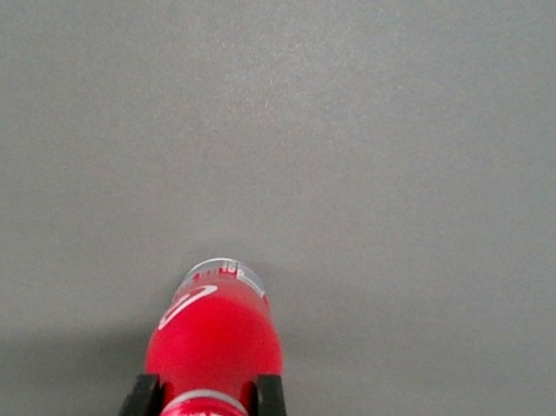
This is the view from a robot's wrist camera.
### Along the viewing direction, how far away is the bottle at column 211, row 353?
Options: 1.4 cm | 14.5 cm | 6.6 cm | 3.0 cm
14.5 cm

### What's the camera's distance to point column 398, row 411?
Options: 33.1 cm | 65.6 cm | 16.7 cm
33.1 cm

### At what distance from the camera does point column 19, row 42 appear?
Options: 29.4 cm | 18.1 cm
29.4 cm

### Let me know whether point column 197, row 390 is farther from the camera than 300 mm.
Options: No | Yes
No

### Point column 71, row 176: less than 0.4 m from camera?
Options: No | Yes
Yes

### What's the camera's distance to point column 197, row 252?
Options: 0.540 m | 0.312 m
0.312 m

